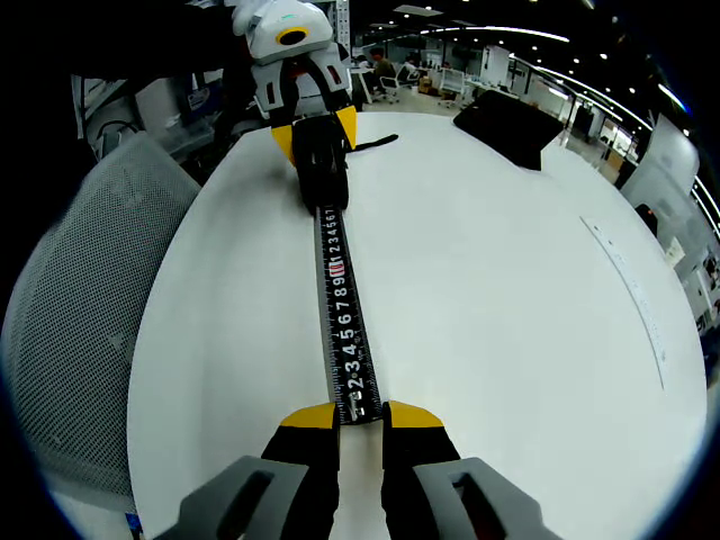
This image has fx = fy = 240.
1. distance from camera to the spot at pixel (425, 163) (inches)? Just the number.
10.5
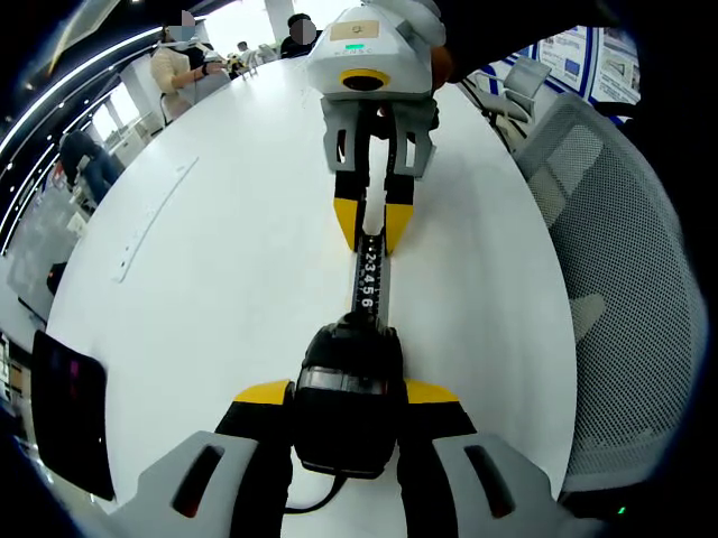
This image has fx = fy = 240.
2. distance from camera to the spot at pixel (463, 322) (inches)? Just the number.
6.7
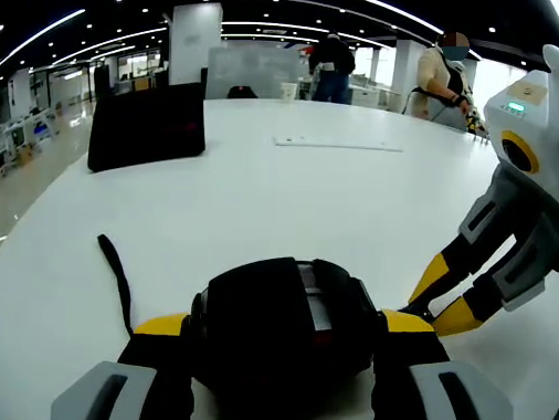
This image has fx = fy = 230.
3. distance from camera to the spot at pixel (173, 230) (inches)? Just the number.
8.8
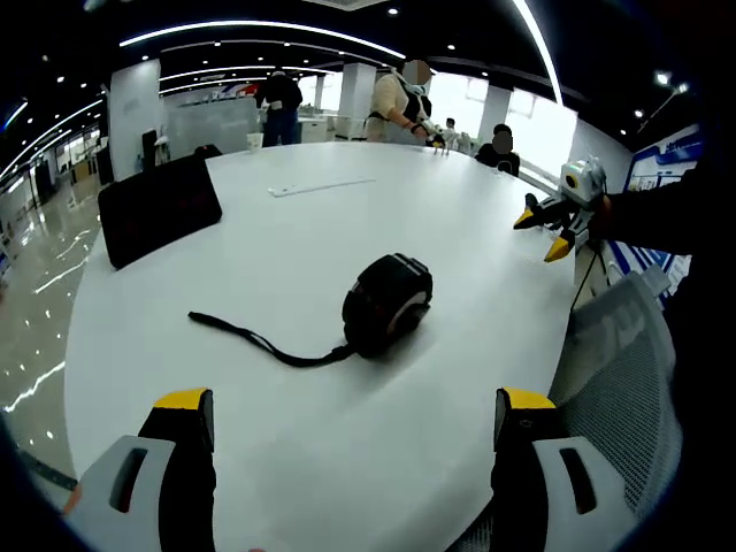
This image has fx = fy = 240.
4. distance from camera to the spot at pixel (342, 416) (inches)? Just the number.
7.0
